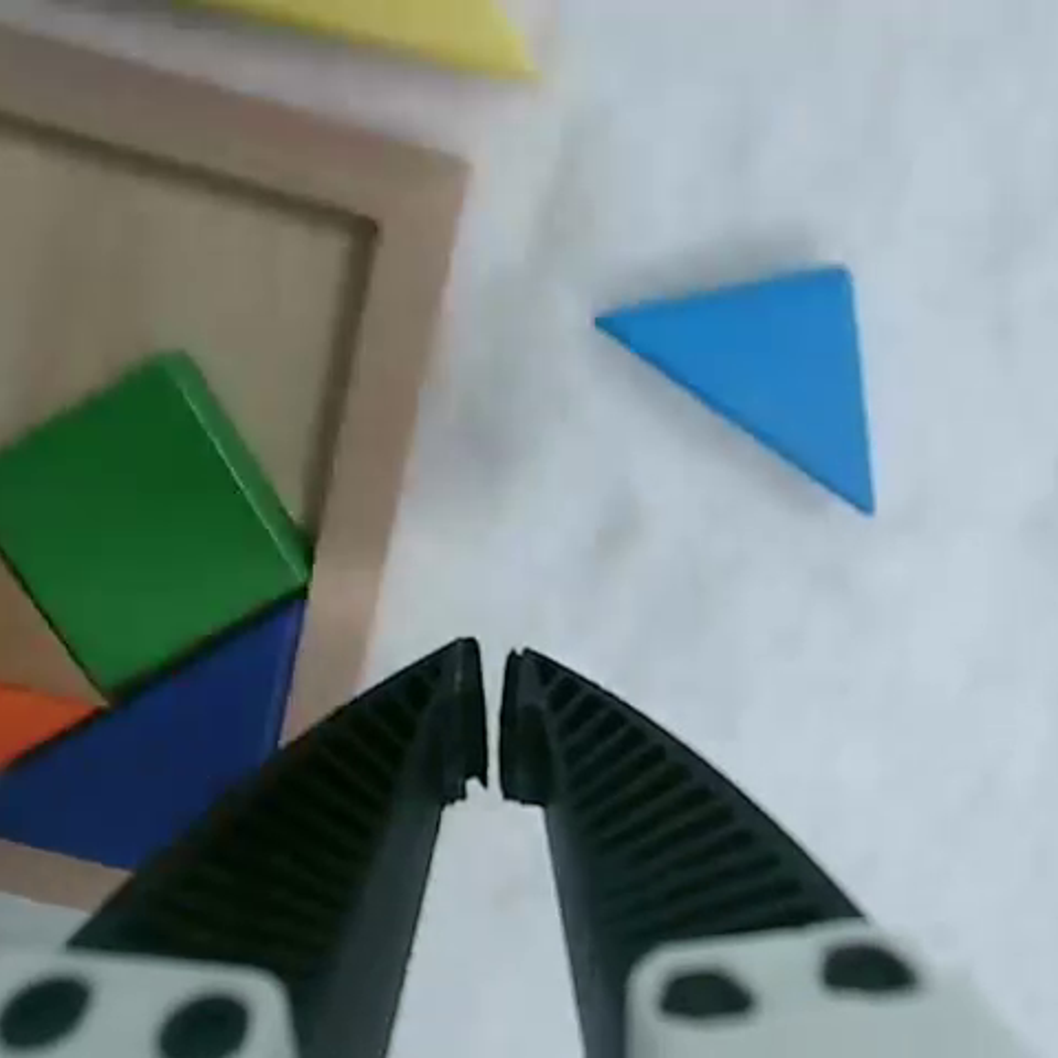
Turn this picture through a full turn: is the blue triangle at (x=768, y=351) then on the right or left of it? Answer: right
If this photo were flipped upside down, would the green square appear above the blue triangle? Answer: yes
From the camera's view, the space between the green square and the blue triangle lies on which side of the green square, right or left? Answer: right
